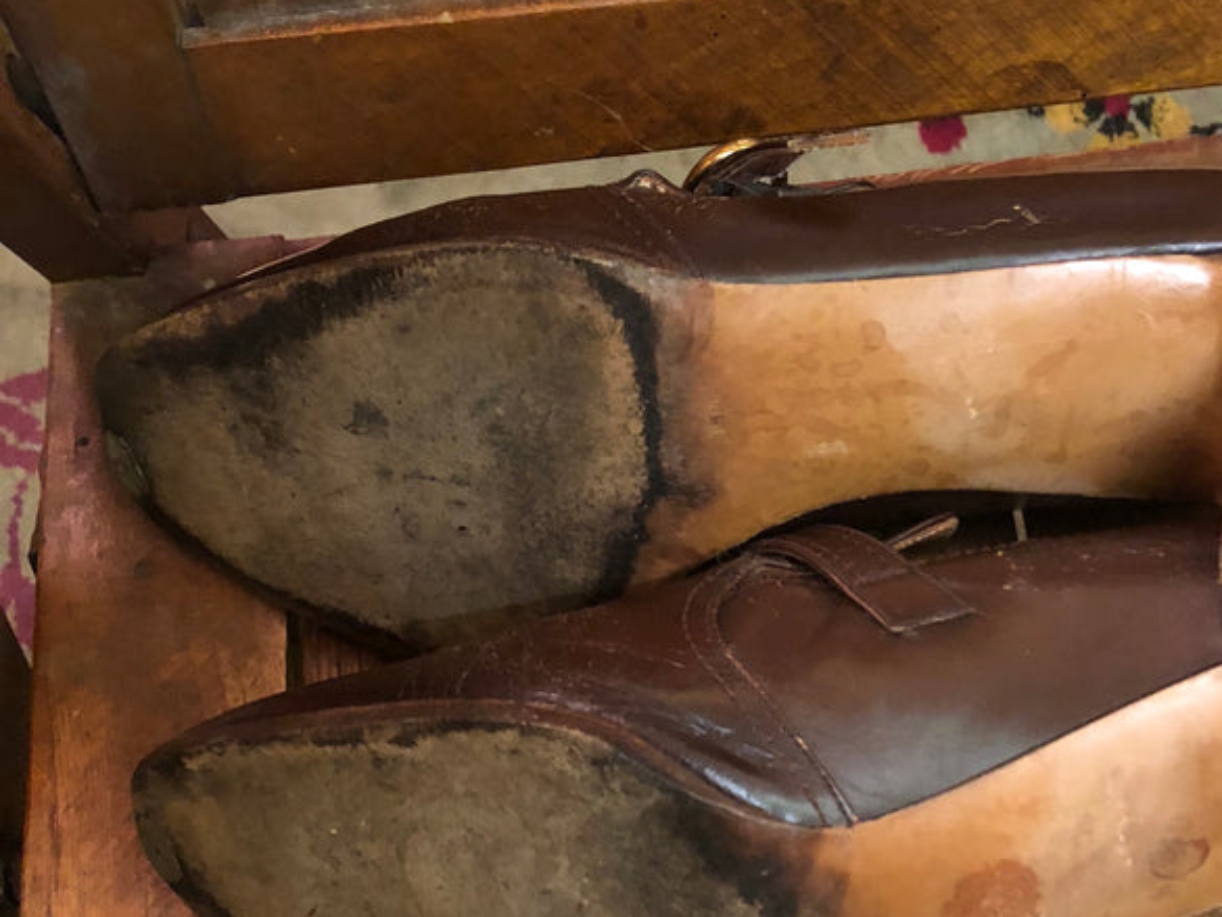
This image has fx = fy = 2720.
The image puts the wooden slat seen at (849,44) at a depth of 545 millimetres.
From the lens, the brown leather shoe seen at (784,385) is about 499 millimetres away.
